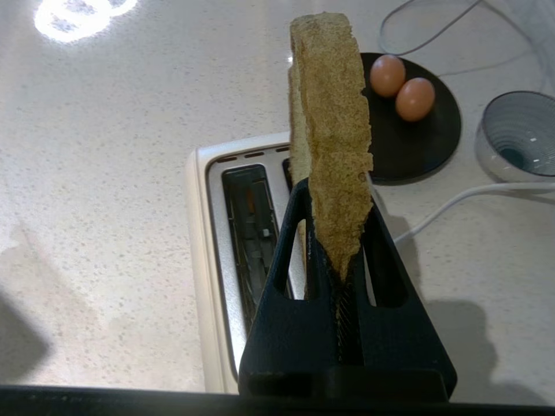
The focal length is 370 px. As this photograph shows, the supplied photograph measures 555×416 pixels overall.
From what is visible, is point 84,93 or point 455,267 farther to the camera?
point 84,93

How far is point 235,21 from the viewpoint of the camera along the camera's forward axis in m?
0.54

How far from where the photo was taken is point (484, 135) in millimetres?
391

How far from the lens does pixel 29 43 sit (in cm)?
53.3

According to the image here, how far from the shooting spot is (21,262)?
0.39 meters

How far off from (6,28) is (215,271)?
57.3 cm

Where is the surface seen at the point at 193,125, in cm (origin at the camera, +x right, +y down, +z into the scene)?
(-10.2, -10.2, 45.8)

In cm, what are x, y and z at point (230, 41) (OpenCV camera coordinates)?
(-6.5, -23.4, 52.4)

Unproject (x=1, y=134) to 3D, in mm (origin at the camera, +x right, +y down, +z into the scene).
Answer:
(-336, -90, 464)

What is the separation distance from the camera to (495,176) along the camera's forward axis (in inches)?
17.02

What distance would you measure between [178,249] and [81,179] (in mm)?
148

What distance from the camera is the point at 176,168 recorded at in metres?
0.43

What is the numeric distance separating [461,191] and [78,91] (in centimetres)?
49.8

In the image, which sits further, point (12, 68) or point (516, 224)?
point (12, 68)

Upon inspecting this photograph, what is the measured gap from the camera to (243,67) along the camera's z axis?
501 mm

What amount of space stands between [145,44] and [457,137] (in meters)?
0.43

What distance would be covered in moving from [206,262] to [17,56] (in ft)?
1.65

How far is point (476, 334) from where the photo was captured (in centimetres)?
36.2

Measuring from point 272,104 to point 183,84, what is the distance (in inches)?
4.79

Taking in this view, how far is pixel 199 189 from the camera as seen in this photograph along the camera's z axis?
0.24 m

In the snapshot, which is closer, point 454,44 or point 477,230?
point 477,230
